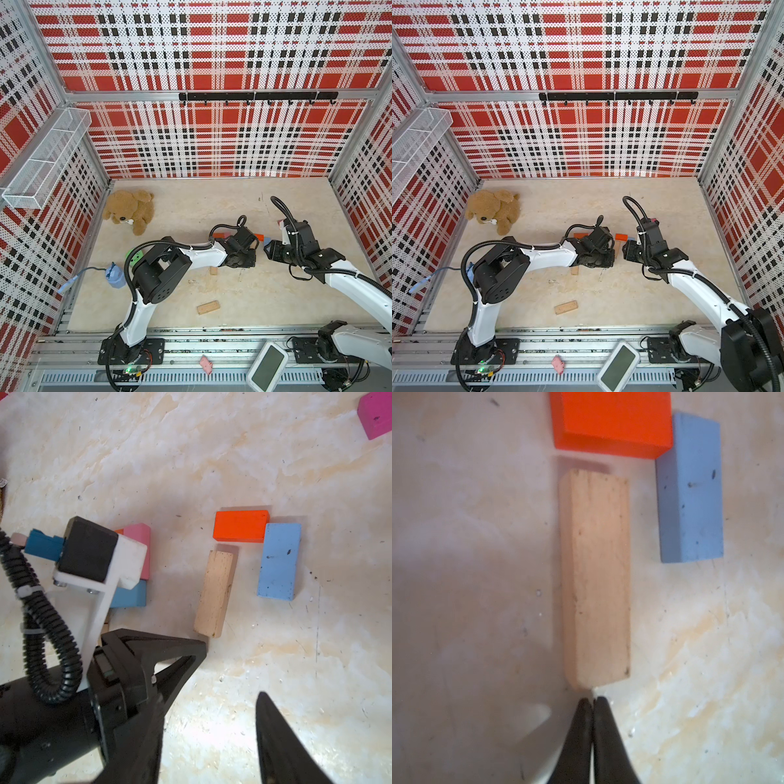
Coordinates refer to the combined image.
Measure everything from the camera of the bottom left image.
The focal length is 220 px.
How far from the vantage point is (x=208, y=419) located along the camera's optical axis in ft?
0.81

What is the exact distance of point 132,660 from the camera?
0.14 meters

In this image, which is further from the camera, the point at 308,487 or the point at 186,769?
the point at 186,769

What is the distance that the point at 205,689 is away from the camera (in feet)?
0.71

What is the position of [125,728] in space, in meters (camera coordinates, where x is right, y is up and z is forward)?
(-0.039, -0.072, 0.124)

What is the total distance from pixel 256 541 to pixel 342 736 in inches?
6.28

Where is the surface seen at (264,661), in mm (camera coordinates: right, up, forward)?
(61, -60, 193)

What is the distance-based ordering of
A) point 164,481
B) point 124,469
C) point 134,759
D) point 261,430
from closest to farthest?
point 134,759, point 261,430, point 164,481, point 124,469

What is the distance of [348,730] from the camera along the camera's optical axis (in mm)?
161

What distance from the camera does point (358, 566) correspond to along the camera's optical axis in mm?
168

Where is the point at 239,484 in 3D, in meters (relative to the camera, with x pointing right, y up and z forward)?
(0.045, 0.097, 0.220)

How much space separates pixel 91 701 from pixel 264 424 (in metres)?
0.26

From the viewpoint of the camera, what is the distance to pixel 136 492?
0.28 m

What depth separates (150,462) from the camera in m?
0.28

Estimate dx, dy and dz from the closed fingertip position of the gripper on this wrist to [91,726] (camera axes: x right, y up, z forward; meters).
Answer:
(-0.068, -0.028, 0.040)

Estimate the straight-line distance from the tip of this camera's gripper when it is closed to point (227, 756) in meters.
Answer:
0.14

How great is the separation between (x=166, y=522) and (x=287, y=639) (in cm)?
17.4

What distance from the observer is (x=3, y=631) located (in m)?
0.39

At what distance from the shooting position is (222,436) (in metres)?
0.23

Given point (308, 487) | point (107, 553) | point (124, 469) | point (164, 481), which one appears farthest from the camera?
point (124, 469)

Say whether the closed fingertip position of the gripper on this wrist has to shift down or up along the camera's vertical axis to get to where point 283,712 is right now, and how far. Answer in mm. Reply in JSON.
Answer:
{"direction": "down", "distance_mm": 48}

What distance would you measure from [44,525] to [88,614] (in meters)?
0.31

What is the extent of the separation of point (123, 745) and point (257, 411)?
27.4 cm

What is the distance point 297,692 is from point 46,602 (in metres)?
0.19

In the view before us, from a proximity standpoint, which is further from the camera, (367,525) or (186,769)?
(186,769)

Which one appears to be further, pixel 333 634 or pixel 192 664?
pixel 192 664

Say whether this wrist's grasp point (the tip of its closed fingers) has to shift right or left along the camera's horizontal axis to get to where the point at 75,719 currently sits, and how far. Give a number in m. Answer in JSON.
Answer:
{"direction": "left", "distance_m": 0.074}
